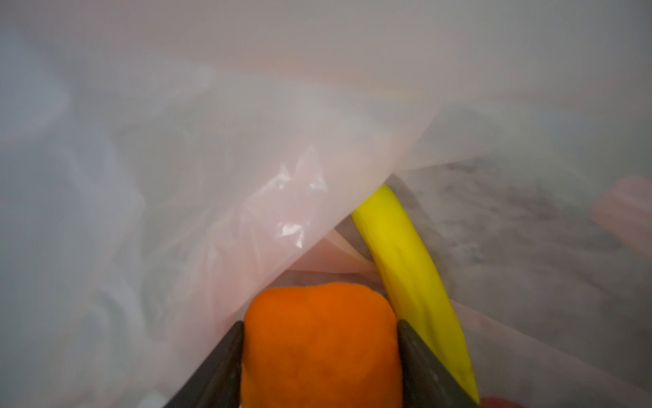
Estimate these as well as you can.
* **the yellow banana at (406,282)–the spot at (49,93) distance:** 374 millimeters
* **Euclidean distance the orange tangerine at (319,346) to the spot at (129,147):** 222 millimeters
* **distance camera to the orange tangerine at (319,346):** 76 millimeters
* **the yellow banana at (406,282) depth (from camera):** 104 millimeters
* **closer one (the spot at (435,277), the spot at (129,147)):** The spot at (435,277)
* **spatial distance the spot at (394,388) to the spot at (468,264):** 80 millimeters
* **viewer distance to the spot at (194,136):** 183 millimeters
